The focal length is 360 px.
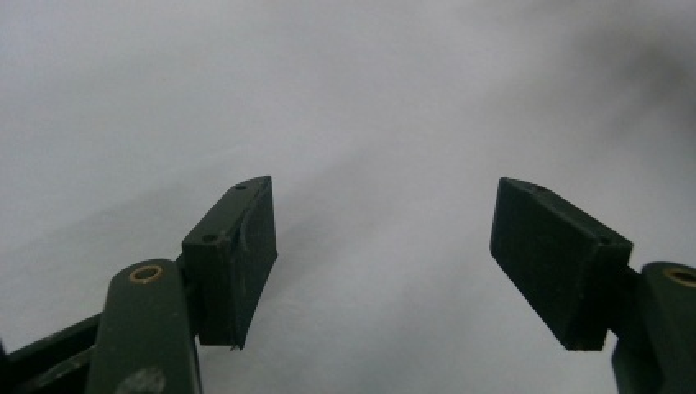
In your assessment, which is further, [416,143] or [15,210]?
[416,143]

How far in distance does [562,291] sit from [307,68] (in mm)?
138

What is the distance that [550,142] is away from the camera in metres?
0.205

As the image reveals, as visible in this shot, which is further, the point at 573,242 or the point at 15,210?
the point at 15,210

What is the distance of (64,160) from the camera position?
12.1cm

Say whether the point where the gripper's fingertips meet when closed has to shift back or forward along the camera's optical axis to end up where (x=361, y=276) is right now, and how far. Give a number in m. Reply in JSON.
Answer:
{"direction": "forward", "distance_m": 0.029}

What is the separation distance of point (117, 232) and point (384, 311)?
0.326ft

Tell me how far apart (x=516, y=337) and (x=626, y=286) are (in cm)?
9.6

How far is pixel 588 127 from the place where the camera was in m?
0.221

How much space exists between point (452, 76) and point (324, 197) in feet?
0.353

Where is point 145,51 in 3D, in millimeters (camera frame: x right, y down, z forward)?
(-83, -59, 144)

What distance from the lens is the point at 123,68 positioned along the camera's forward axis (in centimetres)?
13.9

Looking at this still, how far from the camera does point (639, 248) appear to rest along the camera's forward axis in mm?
198

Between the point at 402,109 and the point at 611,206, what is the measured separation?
0.135 m

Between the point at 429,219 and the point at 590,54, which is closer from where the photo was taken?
the point at 429,219

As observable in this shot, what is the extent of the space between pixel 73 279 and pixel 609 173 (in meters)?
0.267

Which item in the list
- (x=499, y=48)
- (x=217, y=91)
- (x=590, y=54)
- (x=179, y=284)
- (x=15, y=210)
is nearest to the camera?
(x=179, y=284)

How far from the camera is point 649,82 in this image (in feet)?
0.863

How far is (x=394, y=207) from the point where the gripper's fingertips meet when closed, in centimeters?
4.6

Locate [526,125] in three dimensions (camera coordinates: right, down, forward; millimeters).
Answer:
(102, -41, 203)

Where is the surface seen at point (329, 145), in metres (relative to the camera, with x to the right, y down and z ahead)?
(-0.008, -0.023, 0.157)

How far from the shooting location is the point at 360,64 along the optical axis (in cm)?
17.8

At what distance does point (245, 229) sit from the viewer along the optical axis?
77 mm

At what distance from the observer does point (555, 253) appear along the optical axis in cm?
7.8

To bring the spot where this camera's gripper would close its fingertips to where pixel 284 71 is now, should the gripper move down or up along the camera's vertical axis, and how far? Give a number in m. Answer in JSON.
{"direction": "up", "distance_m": 0.059}

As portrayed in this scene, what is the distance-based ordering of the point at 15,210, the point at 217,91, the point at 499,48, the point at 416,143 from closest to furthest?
the point at 15,210
the point at 217,91
the point at 416,143
the point at 499,48

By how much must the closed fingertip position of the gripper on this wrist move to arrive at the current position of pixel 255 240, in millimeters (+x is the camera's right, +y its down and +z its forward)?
(-32, 8, -27)
